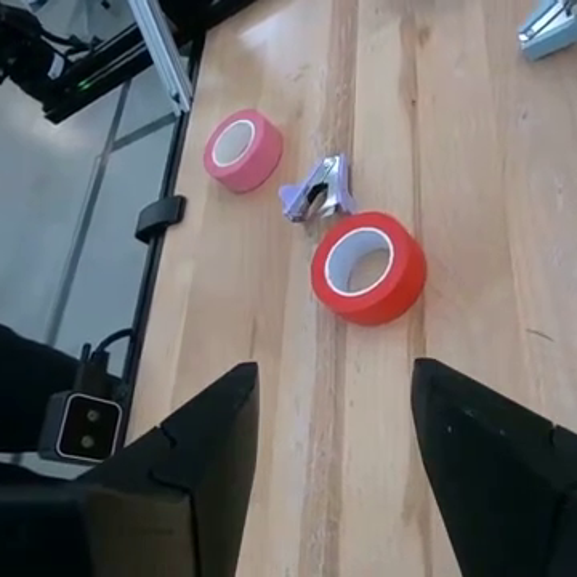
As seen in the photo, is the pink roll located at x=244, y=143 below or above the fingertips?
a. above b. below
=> a. above
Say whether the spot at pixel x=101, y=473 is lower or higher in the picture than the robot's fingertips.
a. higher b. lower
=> b. lower
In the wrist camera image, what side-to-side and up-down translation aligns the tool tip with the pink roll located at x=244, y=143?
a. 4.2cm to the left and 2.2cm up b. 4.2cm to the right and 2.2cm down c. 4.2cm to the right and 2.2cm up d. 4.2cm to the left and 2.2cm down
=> a. 4.2cm to the left and 2.2cm up
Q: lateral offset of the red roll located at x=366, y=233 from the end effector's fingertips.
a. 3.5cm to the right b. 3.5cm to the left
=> a. 3.5cm to the right
